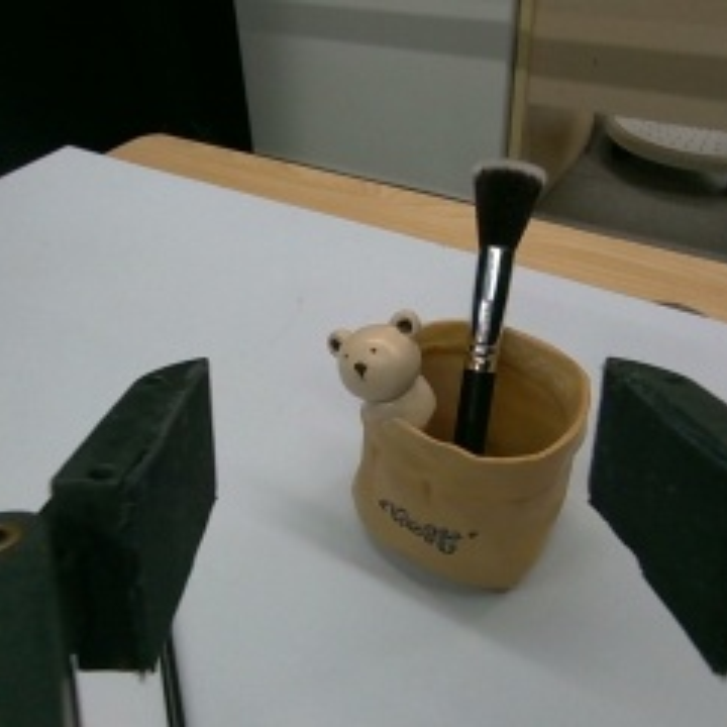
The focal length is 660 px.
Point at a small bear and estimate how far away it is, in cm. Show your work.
Position in the image: (377, 349)
Edges: (371, 326), (399, 416)
Size in pixels = √((399 − 371)² + (416 − 326)²) = 94 px
Real size ≈ 3.1 cm
Depth = focal length × real size / size in pixels = 660 × 3.1 / 94 = 21.8 cm
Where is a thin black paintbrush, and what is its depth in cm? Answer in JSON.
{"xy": [507, 177], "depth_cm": 23.2}
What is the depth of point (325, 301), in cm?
40.3
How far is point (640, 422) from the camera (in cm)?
8.8
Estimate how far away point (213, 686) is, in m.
0.23
